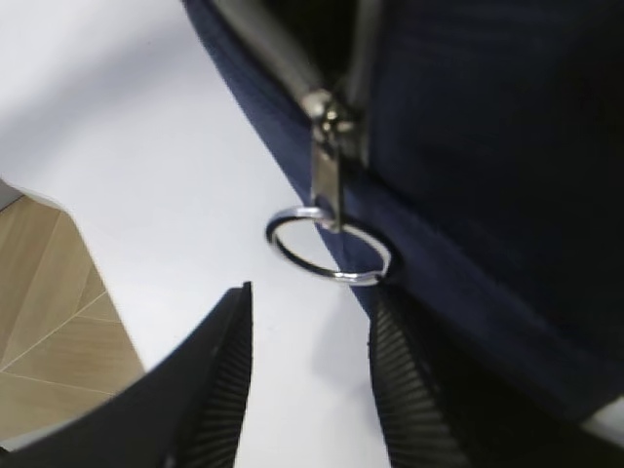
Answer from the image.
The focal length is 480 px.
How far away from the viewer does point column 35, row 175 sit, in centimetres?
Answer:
24.7
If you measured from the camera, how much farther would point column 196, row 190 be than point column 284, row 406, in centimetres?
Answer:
4.5
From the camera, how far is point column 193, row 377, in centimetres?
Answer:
7.8
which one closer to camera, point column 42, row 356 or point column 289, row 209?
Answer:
point column 289, row 209
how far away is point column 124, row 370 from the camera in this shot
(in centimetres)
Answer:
100.1
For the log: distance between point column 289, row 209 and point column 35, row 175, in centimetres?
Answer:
14.2
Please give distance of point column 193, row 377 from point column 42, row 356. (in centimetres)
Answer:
116.9
